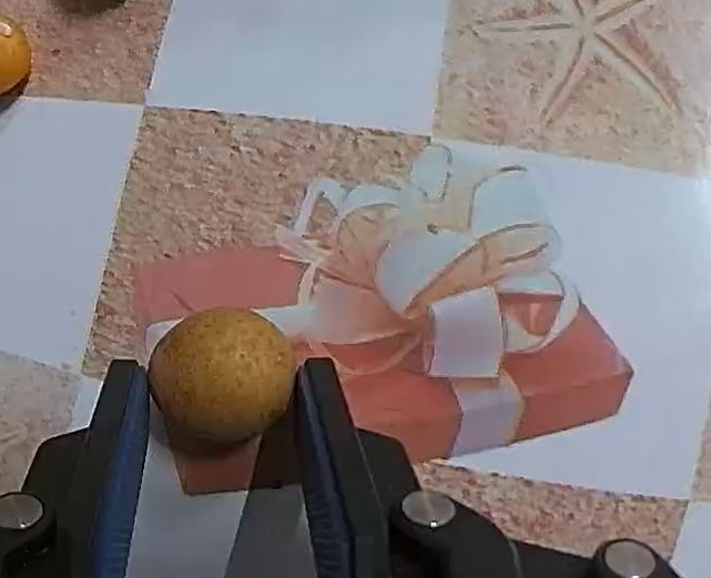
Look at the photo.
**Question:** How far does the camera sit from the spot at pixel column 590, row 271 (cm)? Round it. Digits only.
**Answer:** 13

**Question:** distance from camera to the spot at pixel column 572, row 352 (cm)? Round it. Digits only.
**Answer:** 13

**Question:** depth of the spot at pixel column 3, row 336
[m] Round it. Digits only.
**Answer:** 0.15

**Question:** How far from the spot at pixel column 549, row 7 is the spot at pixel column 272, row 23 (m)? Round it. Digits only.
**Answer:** 0.06

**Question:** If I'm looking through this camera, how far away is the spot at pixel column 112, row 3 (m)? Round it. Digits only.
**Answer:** 0.15

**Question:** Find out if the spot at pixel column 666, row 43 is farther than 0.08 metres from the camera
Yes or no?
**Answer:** yes

